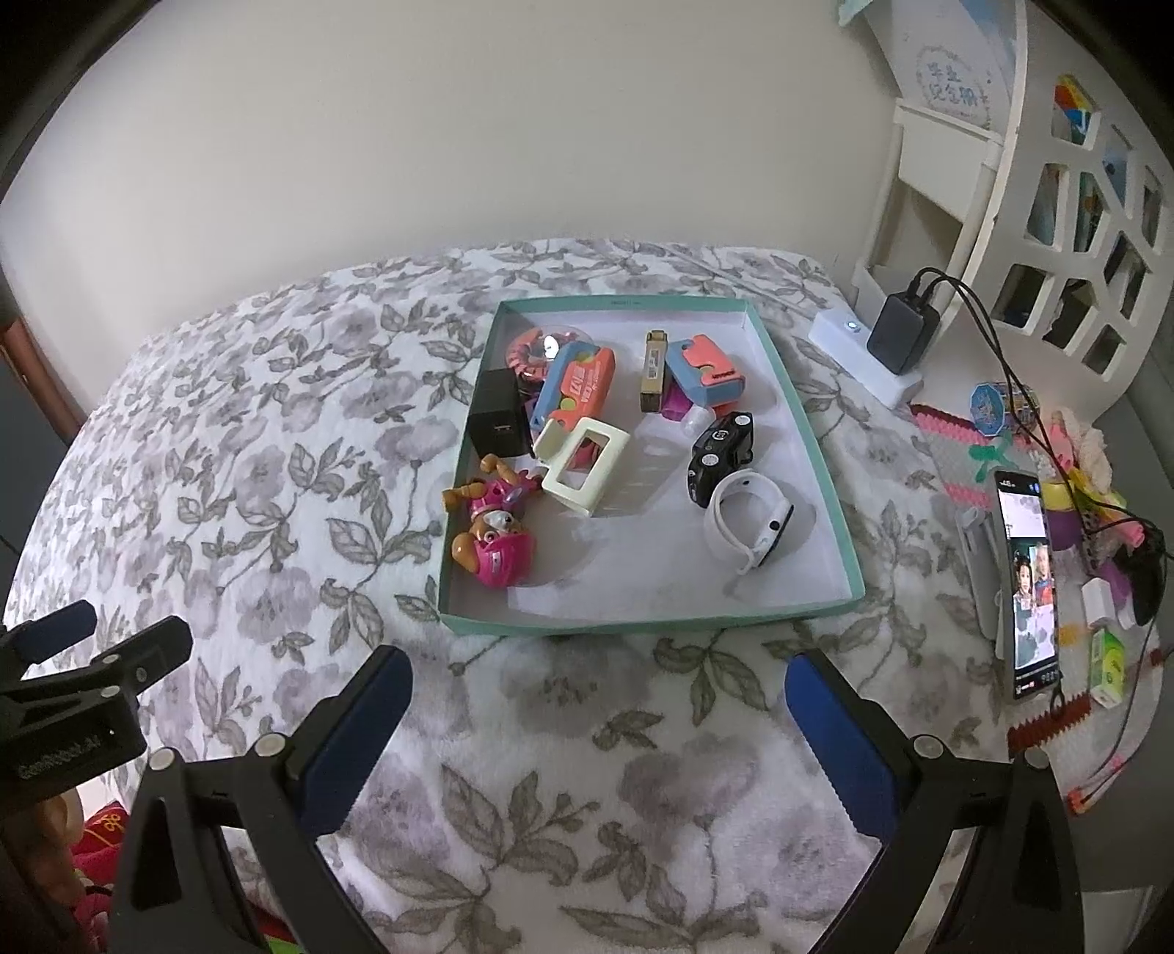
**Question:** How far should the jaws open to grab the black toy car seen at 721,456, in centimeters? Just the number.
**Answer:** 3.2

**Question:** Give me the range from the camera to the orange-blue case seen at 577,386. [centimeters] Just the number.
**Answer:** 28.0

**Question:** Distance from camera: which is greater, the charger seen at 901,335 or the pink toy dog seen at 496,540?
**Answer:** charger

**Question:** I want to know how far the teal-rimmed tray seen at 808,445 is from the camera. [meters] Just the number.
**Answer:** 0.278

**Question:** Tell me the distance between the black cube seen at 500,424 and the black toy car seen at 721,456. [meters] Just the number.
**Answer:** 0.138

